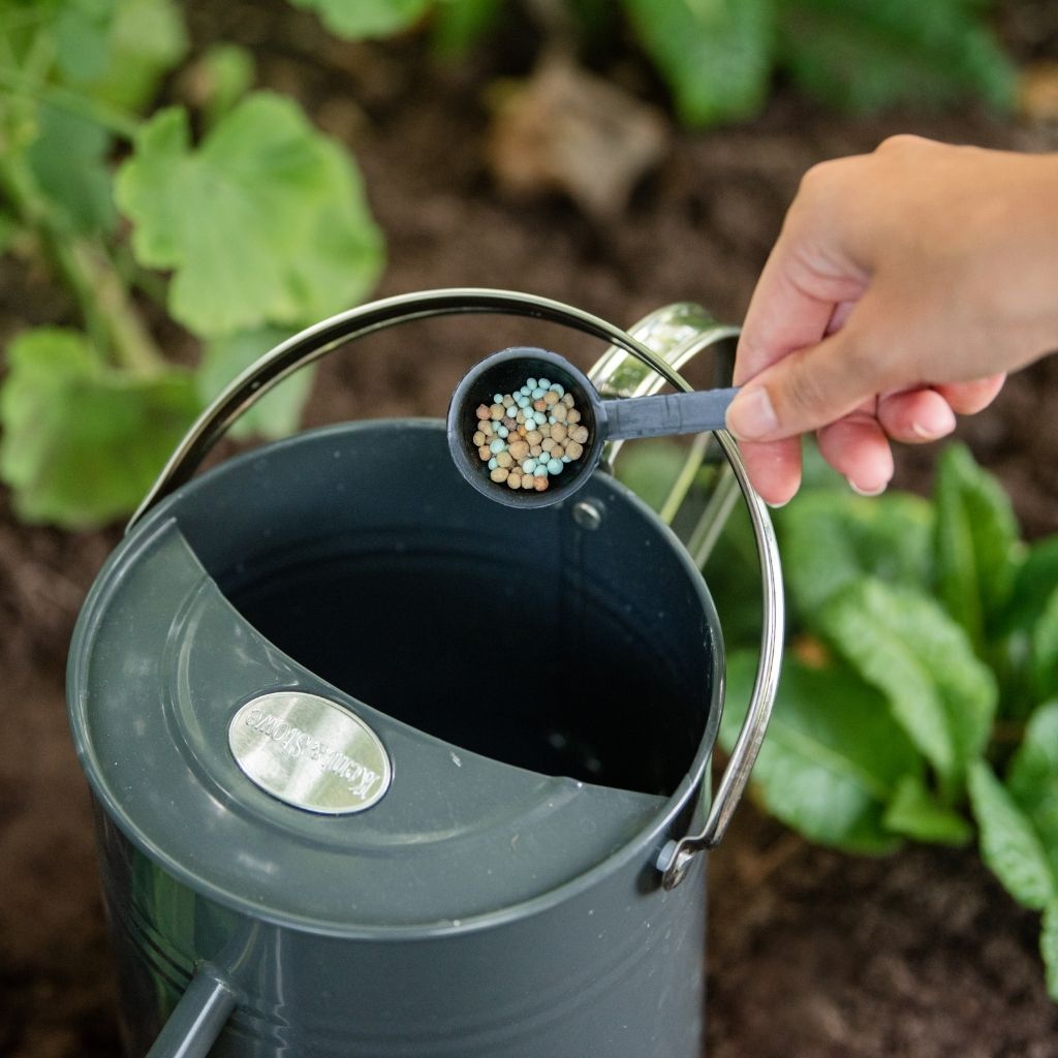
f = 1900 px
Can you tell me whether the chrome carry handle at (576,319) or the watering can rim is closer to the camera?
watering can rim
Less than 40 inches from the camera: is that where the oval metal badge is? Reply YES or NO.
YES
Length of the straight line joining the oval metal badge at (310,752) and the black plastic scoop at (589,410)? (in inches)
4.9
How far into the scene is the black plastic scoop, counting from the camera? (in inches)
21.6
